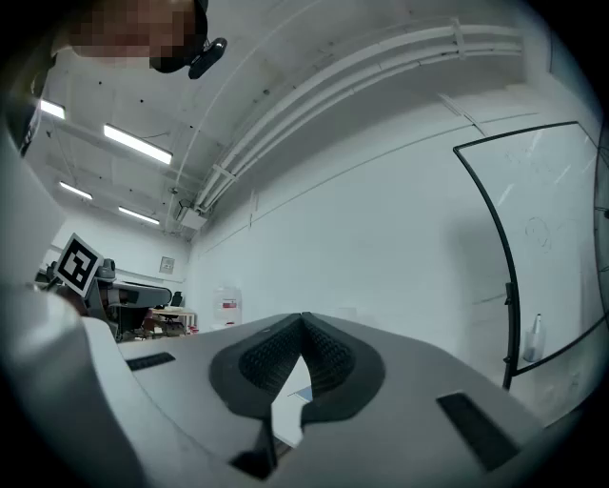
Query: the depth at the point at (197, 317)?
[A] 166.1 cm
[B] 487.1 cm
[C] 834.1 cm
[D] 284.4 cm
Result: D
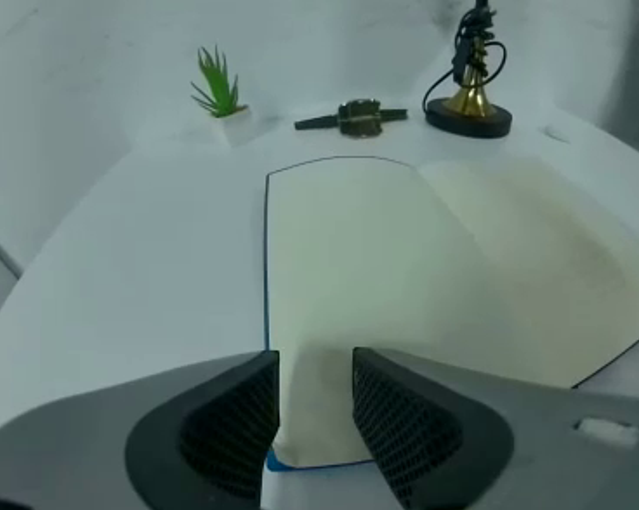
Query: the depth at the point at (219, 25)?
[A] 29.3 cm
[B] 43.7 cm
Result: A
